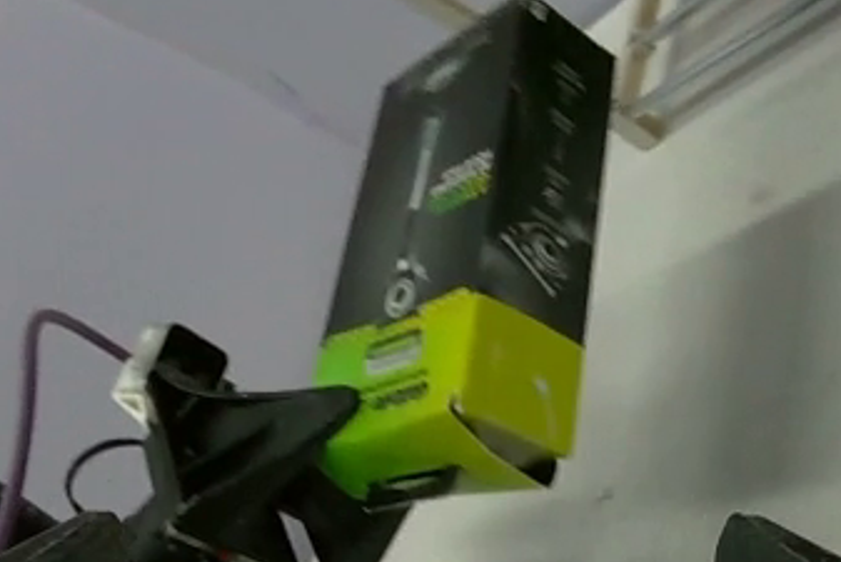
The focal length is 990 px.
the box near (x=457, y=323) max extent:
19.8 cm.
